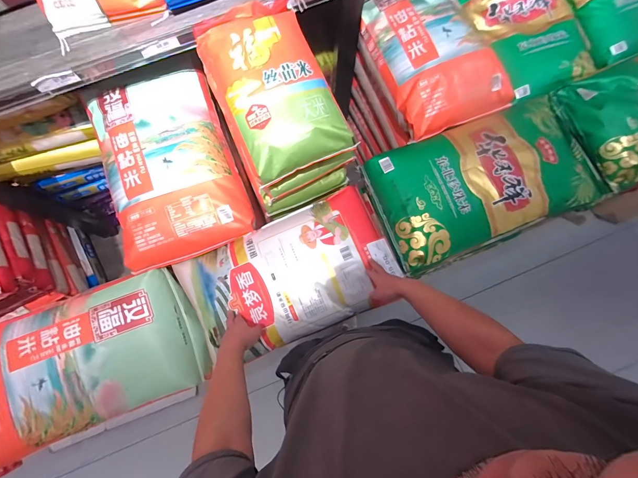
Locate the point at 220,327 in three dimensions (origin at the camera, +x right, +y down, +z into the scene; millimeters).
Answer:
(-272, 244, 815)

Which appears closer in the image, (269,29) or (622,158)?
(269,29)

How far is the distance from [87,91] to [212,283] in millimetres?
697

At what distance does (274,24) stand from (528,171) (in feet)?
2.625

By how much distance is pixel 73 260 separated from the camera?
133.2 cm

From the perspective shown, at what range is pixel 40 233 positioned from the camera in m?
1.211

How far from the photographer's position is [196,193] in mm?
833

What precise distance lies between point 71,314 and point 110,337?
0.420 ft

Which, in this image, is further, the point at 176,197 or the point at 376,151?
the point at 376,151

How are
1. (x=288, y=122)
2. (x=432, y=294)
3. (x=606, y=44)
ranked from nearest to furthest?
(x=432, y=294) → (x=288, y=122) → (x=606, y=44)

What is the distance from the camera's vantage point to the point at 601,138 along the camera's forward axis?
34.91 inches

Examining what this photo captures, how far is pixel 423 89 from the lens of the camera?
2.892 feet

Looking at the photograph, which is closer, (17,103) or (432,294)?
(432,294)

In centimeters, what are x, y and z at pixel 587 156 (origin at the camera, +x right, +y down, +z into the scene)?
(80.0, -24.6, 89.6)

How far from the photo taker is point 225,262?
2.769ft

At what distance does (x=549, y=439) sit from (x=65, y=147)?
1.402m

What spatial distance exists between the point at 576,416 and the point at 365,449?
0.560 feet

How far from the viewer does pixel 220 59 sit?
0.747m

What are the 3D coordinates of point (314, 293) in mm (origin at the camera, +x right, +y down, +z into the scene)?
(-12, 151, 821)

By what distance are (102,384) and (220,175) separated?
0.640 m

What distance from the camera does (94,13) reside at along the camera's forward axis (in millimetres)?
709

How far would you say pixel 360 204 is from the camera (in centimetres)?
94.2

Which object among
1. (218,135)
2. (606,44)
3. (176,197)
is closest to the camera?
(176,197)
